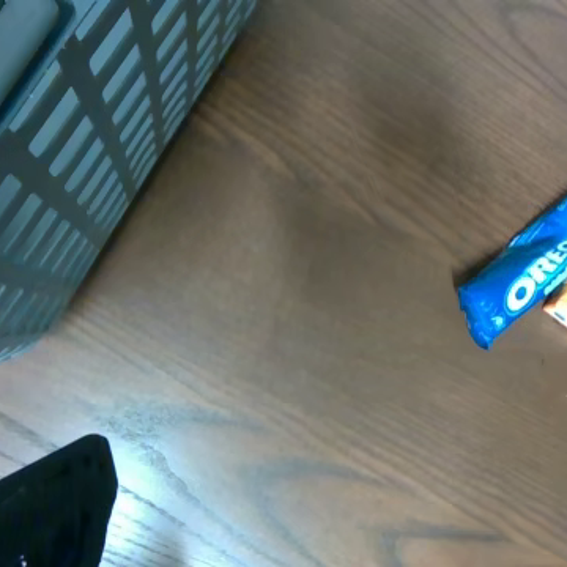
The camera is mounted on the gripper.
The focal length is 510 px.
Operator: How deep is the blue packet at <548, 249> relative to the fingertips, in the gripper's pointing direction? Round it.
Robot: 31 cm
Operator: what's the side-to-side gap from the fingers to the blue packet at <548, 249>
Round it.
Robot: right by 16 cm
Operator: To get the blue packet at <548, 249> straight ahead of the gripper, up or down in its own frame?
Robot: down
